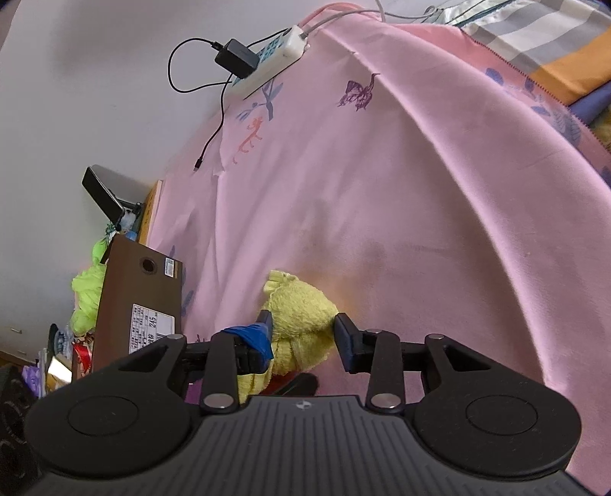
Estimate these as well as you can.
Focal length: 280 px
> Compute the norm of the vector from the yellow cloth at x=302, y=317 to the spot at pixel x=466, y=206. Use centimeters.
around 10.8 centimeters
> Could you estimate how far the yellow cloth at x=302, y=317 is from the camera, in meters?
around 0.136 meters
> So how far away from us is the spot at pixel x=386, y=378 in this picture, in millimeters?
around 64 millimeters
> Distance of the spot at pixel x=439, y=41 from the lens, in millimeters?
around 273 millimeters
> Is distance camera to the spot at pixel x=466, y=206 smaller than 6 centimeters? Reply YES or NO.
NO
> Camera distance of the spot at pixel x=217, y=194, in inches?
around 14.5 inches
